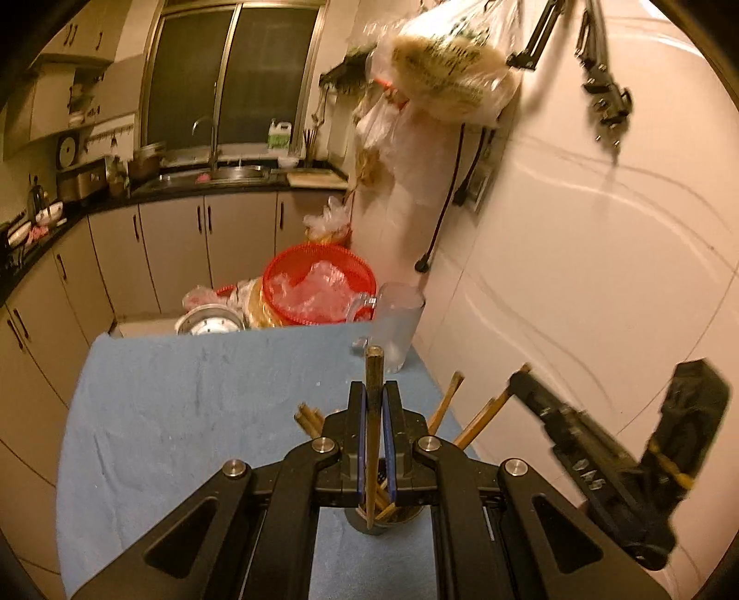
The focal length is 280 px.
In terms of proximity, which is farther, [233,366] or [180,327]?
[180,327]

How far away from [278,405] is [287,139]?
5.553ft

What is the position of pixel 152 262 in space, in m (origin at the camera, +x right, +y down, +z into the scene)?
(-1.142, -0.289, 1.155)

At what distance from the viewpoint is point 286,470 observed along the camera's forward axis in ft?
0.225

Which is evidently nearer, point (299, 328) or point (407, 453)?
point (407, 453)

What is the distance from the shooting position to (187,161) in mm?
1316

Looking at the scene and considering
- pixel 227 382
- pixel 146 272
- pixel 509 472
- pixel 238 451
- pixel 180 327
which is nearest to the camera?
pixel 509 472

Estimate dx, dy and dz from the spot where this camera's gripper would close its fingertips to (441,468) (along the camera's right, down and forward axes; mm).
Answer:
(20, 6, -63)

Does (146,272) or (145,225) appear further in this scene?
(146,272)

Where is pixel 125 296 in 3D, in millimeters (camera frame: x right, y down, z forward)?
(-1410, -120, 1194)

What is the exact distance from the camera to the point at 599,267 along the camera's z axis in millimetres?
290

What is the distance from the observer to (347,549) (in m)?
0.263

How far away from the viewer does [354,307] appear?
1.547ft

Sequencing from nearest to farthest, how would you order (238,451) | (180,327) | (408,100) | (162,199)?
(238,451), (408,100), (180,327), (162,199)

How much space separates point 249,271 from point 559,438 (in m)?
1.523

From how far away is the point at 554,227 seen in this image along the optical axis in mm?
355

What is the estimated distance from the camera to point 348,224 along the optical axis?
1.214 m

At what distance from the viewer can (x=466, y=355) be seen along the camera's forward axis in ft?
1.929

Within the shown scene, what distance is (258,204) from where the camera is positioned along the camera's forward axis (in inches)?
47.16

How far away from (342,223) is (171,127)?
4.607 ft

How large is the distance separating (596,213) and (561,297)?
0.140 m

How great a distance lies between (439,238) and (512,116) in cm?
34.4

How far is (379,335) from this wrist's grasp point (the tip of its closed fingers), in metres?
0.349

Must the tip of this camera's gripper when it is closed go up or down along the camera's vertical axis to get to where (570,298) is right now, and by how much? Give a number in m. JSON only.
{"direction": "up", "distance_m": 0.062}

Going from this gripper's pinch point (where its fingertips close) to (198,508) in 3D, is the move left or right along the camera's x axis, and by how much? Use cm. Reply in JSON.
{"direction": "left", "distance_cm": 4.3}

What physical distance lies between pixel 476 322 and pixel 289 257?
0.592 m

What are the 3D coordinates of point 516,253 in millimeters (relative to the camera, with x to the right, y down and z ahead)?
(257, -111, 438)
